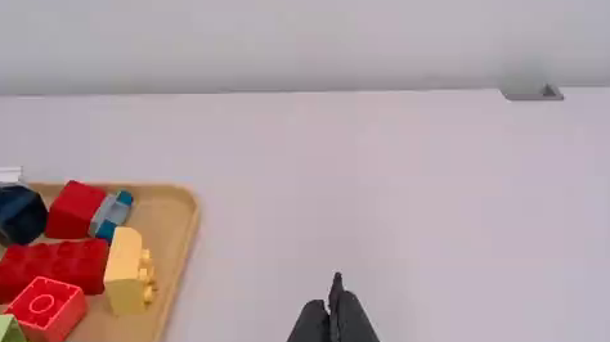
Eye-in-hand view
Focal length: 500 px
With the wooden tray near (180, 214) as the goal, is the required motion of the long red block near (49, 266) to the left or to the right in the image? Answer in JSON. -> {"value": "right"}
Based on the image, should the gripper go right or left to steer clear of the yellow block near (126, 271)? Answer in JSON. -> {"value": "right"}
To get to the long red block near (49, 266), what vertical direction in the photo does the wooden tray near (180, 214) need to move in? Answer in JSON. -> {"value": "down"}
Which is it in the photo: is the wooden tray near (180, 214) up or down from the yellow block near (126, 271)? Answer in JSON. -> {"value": "up"}
